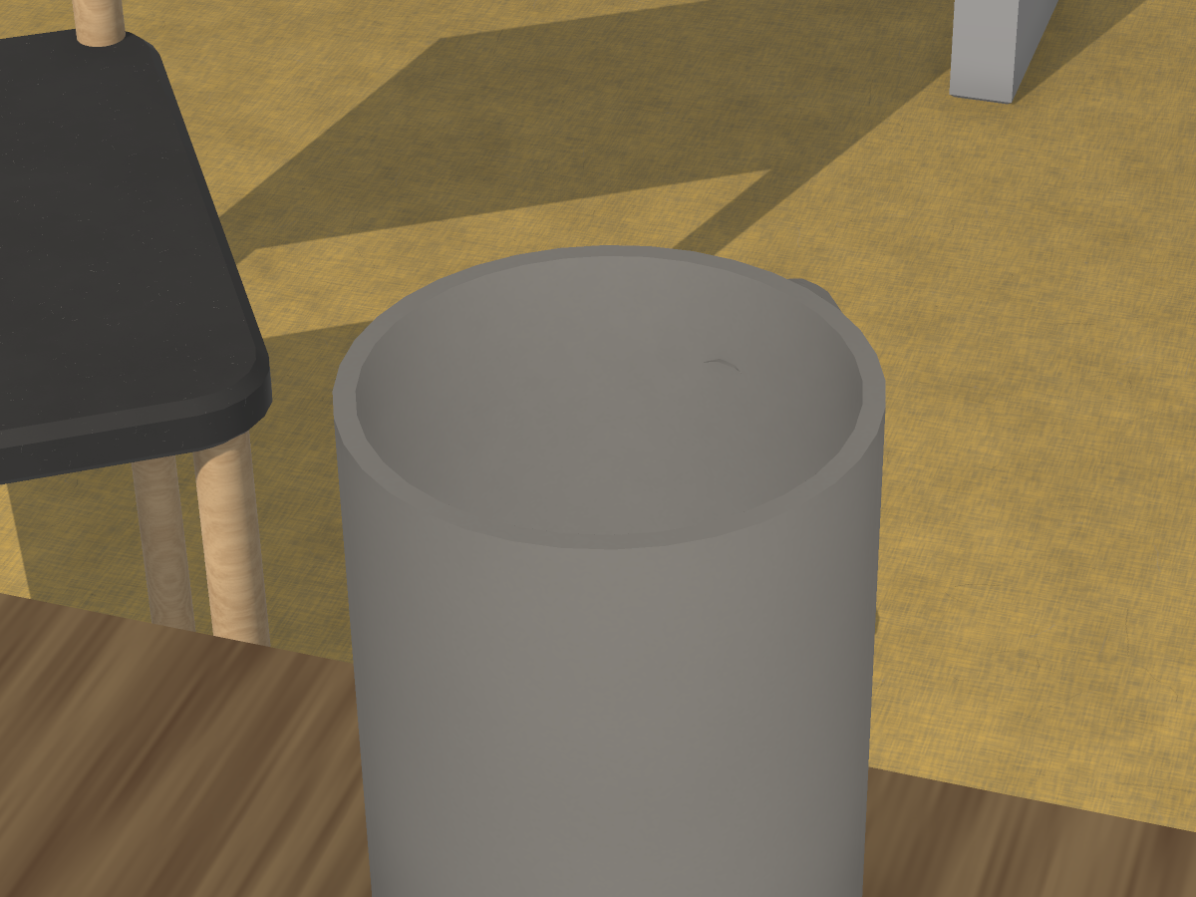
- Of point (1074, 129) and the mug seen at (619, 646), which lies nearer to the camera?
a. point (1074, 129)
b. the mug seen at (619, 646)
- b
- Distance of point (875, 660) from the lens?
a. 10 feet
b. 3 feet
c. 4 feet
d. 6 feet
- d
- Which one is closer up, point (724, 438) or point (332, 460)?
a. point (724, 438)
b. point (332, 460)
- a
